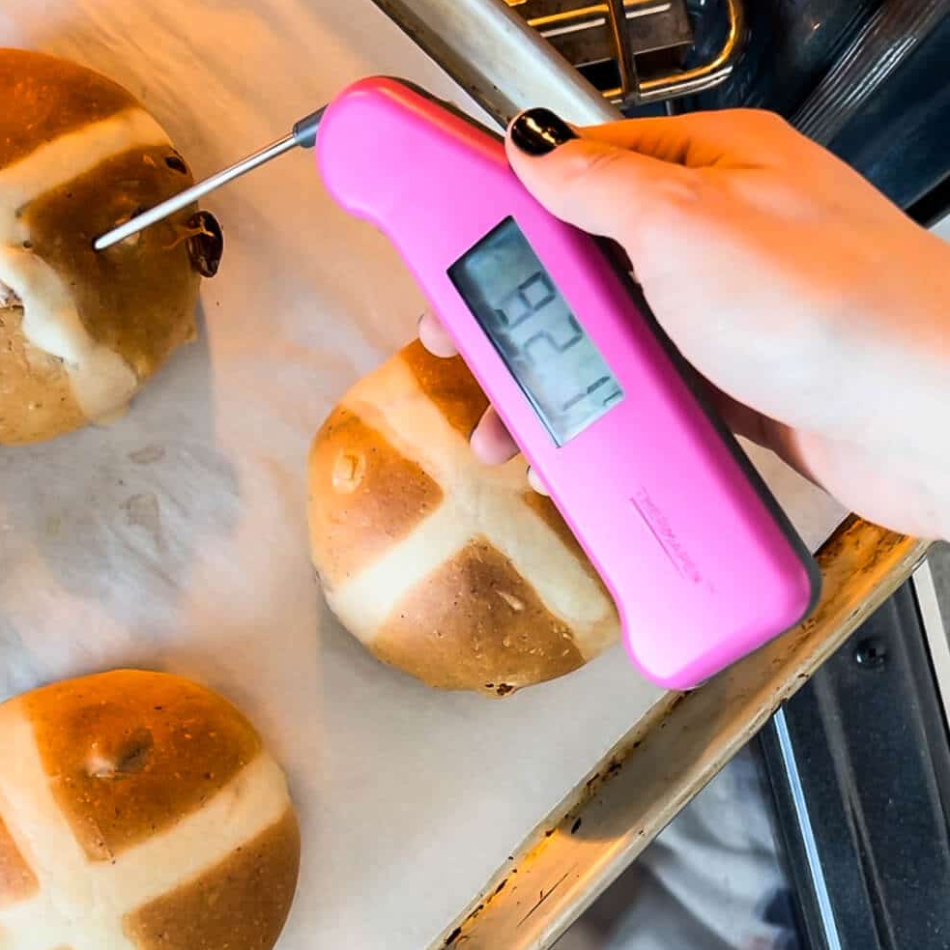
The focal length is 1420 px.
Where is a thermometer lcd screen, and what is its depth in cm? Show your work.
Position in the image: (534, 331)
Edge pixels: (480, 241), (591, 423)
Size in the image = √((591 − 480)² + (423 − 241)²) = 213 px
Real size ≈ 4.4 cm
Distance = focal length × real size ÷ size in the image = 1420 × 4.4 ÷ 213 = 29.3 cm
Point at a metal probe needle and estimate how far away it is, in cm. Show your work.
Position in the image: (210, 185)
Edge pixels: (96, 246), (324, 111)
Size in the image = √((324 − 96)² + (246 − 111)²) = 265 px
Real size ≈ 6.1 cm
Distance = focal length × real size ÷ size in the image = 1420 × 6.1 ÷ 265 = 32.7 cm
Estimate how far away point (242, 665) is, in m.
0.398
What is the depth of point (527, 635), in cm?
36.8
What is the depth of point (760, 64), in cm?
40.2
